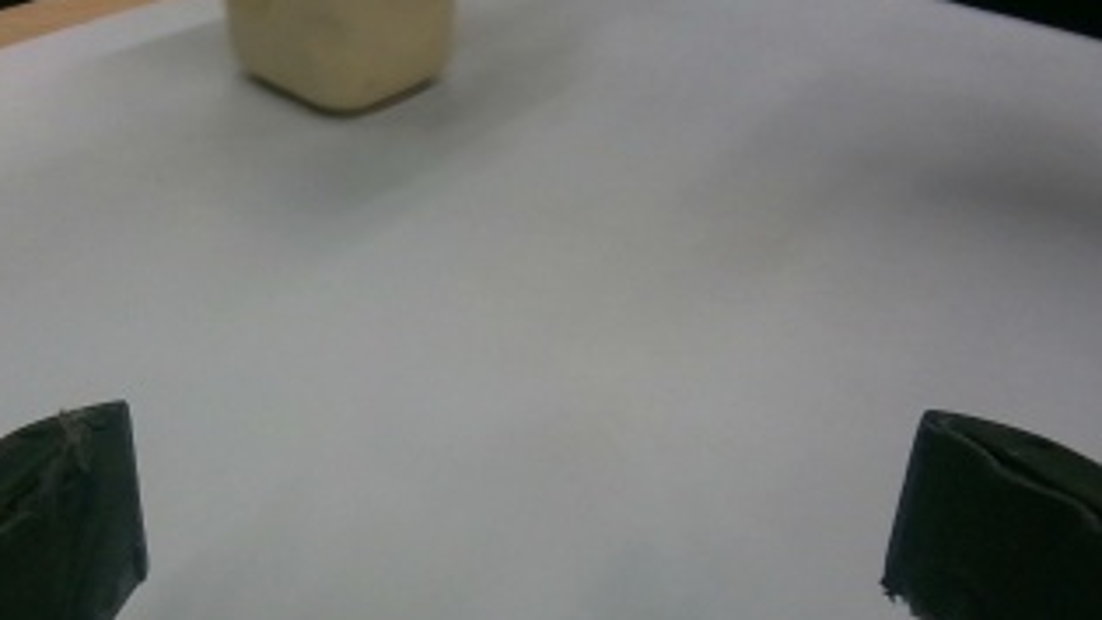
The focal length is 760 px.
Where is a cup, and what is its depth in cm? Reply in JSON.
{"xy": [341, 43], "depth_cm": 30.3}
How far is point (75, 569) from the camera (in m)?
0.076
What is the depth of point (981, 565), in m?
0.075
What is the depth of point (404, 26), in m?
0.316
